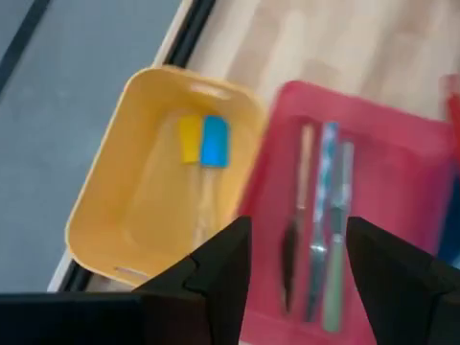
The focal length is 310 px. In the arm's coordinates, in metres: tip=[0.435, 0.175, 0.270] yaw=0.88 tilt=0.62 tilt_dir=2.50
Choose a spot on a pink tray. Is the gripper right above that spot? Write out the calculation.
Pink tray: at (405, 164)
Spot straight below the gripper: (289, 250)
Offset right in the image: about 0.139 m
Offset up in the image: about 0.098 m
Image right, in the arm's axes = (cos(yaw), sin(yaw)) = (cos(0.88), sin(0.88)) = (0.637, 0.771)
Image up, in the arm's axes = (-sin(yaw), cos(yaw)) = (-0.771, 0.637)
Move = offset right * image right + offset up * image up = 0.139 * (0.637, 0.771) + 0.098 * (-0.771, 0.637) = (0.013, 0.170) m
Goal = tip + move = (0.435, 0.175) + (0.013, 0.170) = (0.448, 0.345) m
Distance to move = sqrt(0.013^2 + 0.170^2) = 0.170 m
Lined up (within 0.02 m)? 0.170 >= 0.02, so no
